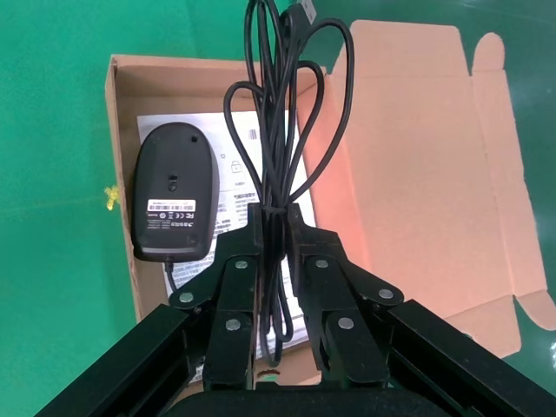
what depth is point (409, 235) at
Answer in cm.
32.9 centimeters
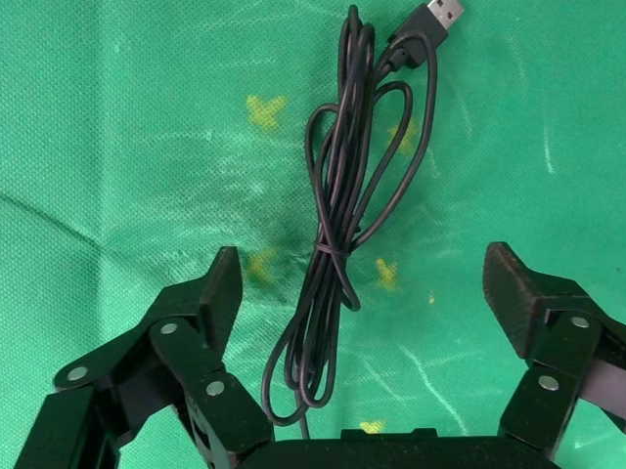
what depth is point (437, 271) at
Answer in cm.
18.5 centimeters
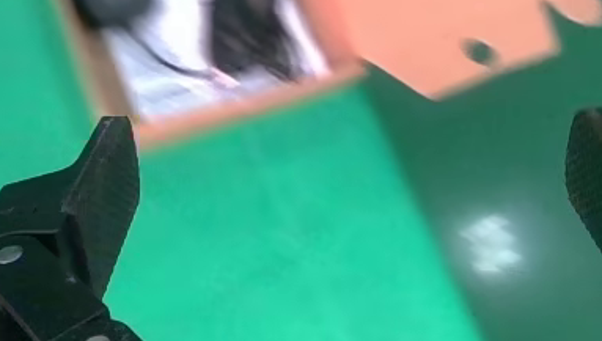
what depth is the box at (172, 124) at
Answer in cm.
42.3 centimeters
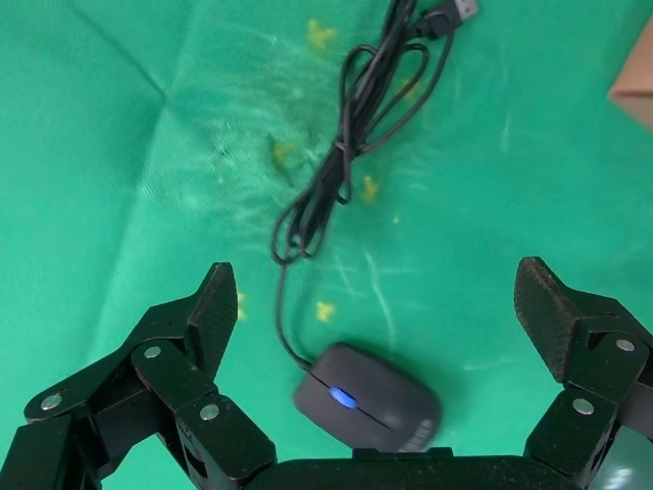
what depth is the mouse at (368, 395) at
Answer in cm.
28.9 centimeters
